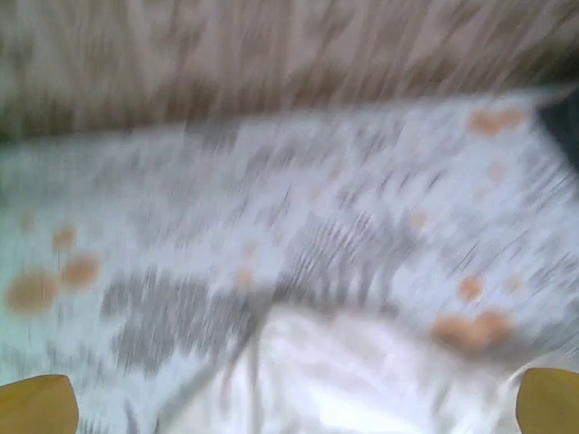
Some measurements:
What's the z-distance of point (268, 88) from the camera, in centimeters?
roughly 48.2 centimeters
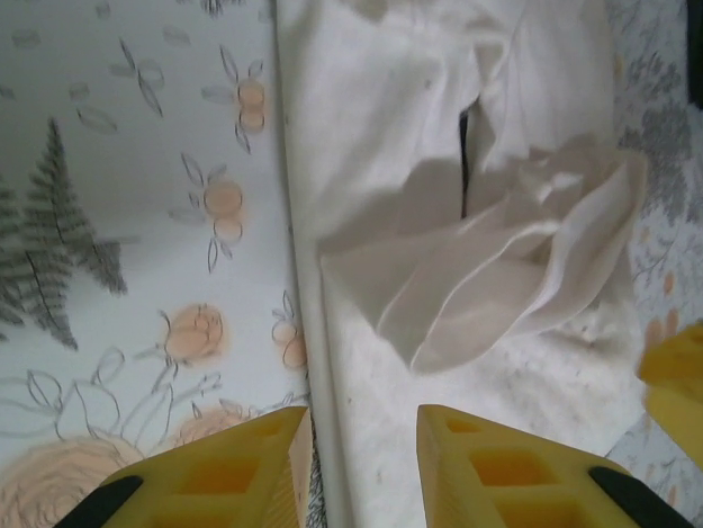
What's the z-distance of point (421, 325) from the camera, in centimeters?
roughly 13.6 centimeters
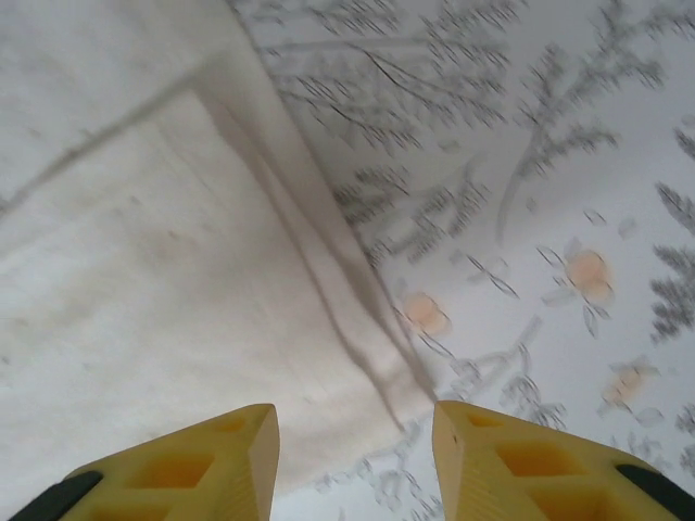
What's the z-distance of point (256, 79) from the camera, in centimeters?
roughly 13.3 centimeters
